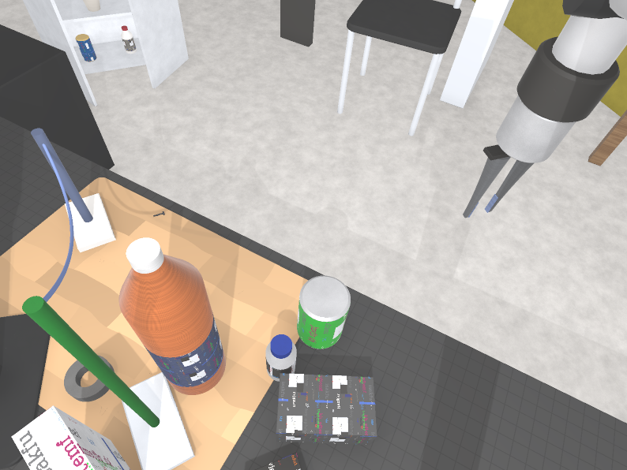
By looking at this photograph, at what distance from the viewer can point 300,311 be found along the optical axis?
60.4 cm

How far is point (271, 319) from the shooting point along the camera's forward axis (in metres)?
0.69

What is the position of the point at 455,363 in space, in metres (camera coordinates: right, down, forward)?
(0.226, 0.207, 0.667)

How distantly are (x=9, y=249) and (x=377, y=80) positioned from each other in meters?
2.05

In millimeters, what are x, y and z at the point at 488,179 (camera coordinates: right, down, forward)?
(209, -66, 498)

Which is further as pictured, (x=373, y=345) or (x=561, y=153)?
(x=561, y=153)

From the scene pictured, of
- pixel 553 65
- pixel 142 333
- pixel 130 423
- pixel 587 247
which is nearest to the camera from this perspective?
pixel 553 65

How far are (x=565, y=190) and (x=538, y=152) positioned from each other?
5.744 ft

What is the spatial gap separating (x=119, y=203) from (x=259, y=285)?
33.0 centimetres

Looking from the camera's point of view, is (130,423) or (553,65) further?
(130,423)

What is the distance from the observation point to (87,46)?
217.6cm

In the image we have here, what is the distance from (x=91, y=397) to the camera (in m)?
0.58

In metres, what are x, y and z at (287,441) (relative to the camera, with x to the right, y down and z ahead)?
(-0.037, 0.286, 0.577)

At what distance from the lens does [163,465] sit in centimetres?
54.0

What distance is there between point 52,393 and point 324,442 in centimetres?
39.5

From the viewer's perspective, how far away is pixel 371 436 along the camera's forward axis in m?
0.54

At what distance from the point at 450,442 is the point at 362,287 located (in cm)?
95.5

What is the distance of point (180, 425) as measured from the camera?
22.43 inches

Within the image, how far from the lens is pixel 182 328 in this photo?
43.9 cm

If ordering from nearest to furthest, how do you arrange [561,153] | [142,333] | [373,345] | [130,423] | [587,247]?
[142,333], [130,423], [373,345], [587,247], [561,153]

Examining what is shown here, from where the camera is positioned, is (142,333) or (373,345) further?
(373,345)

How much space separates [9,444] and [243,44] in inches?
93.70

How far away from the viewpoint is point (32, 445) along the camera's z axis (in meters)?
0.40
